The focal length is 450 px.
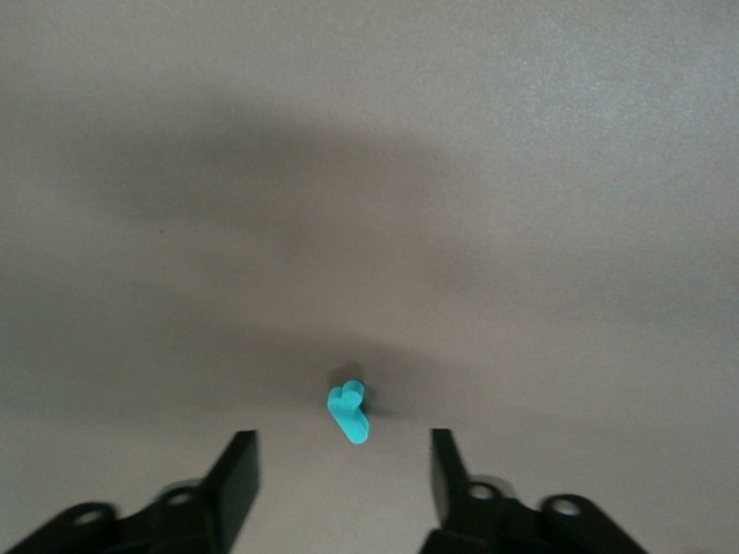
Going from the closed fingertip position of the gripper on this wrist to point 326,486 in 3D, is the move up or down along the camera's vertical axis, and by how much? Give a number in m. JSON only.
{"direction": "down", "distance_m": 0.036}

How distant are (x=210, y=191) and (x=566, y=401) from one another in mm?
168

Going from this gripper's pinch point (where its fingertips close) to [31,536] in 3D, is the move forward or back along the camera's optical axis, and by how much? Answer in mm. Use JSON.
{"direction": "back", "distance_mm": 66}

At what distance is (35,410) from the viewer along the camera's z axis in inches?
8.03

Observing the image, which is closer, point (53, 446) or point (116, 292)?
point (116, 292)

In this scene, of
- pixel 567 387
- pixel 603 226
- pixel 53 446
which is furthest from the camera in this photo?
pixel 53 446

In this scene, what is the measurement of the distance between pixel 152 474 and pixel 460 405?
0.496 feet

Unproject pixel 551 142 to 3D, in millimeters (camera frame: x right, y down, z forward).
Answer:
(62, -48, 154)

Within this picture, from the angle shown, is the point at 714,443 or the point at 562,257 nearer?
the point at 562,257

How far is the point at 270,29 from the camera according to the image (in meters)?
0.146

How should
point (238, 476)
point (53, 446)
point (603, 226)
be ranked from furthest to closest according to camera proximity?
point (53, 446) → point (603, 226) → point (238, 476)

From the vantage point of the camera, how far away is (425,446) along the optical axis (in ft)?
0.663

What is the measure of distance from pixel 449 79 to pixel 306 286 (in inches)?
3.60

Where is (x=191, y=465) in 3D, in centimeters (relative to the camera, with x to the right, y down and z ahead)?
(-8.7, 8.8, 21.2)

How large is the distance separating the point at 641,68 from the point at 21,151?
21.9 cm

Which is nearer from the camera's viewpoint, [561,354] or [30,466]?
[561,354]

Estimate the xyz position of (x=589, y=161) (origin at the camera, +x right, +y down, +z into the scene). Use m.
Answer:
(0.076, -0.042, 0.156)

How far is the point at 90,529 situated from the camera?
100 millimetres

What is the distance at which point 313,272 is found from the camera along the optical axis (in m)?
0.175

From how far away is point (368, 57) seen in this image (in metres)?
0.147

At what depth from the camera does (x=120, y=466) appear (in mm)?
214

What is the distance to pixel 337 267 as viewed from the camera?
0.174 meters

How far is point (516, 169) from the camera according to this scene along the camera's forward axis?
15.8 centimetres

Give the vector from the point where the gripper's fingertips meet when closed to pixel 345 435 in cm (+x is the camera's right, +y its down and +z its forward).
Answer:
(-0.2, 0.7, 3.8)

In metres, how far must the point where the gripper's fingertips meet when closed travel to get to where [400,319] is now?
0.054

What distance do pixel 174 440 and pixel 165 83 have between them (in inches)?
6.03

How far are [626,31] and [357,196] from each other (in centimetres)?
10.2
